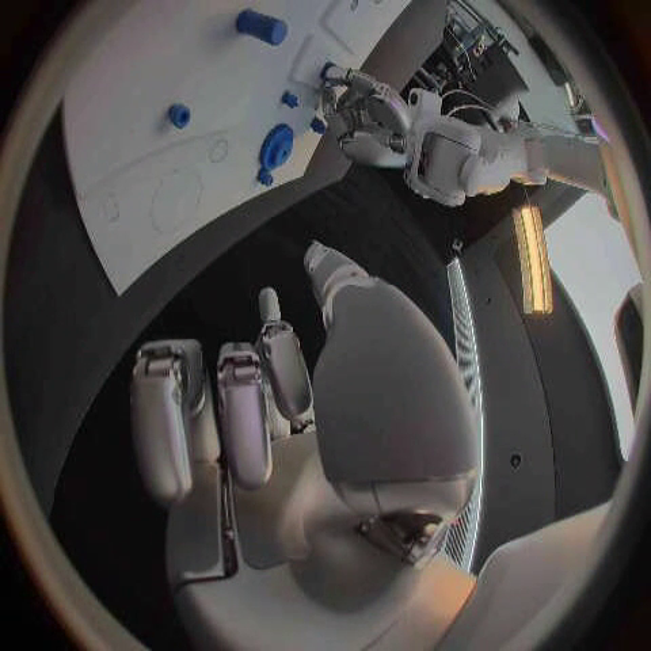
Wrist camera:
Q1. What's the range from the camera to the point at (225,217) in centimetres? Just the number.
A1. 25.9

Q2. What's the range from the camera to the point at (456,265) in centimetres? Just the number.
A2. 211.9

Q3. What's the range from the camera to the point at (202,239) in centimetres? Just the number.
A3. 23.9

Q4. What's the range from the camera to the point at (247,166) in centimetres? Just the number.
A4. 20.2

Q5. What's the range from the camera to the point at (240,176) in centimetres? Just the number.
A5. 20.7

Q6. What's the range from the camera to the point at (460,224) in centimetres? Just the number.
A6. 191.1

